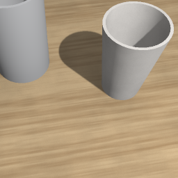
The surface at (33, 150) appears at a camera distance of 279 millimetres.
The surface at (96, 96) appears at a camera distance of 327 millimetres.
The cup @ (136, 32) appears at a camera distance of 304 millimetres.
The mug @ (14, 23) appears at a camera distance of 254 millimetres.
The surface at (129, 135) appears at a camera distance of 299 millimetres.
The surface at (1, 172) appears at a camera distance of 263 millimetres.
